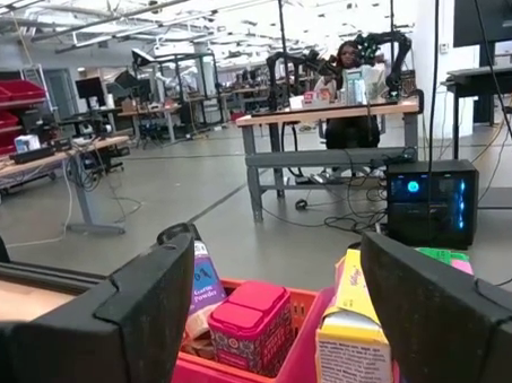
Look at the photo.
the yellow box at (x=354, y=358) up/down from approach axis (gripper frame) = Down by 10 cm
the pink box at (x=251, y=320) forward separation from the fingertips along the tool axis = 12 cm
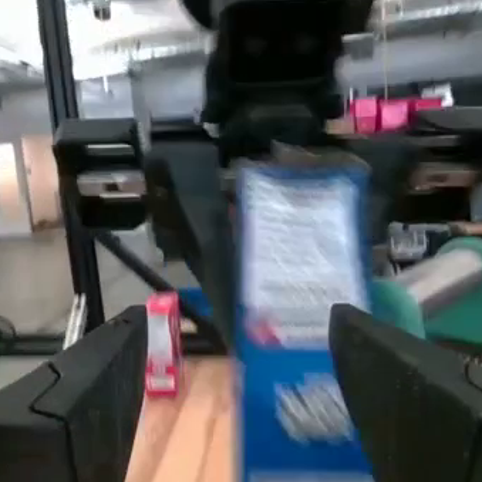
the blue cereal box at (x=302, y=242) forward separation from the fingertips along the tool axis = 4 cm
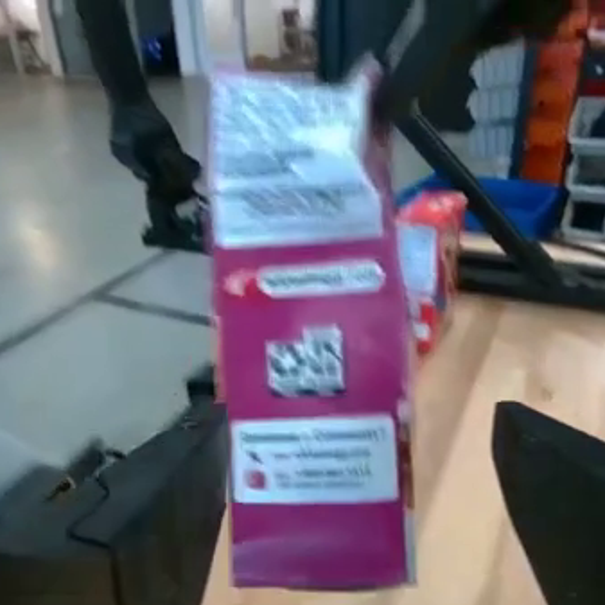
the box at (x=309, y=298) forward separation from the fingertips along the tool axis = 2 cm
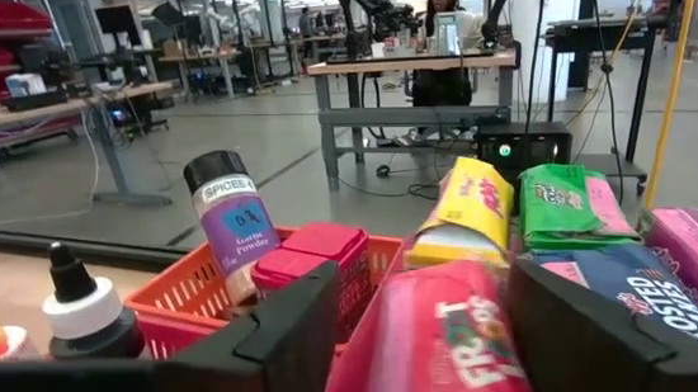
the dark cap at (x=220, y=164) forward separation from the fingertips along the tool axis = 20 cm
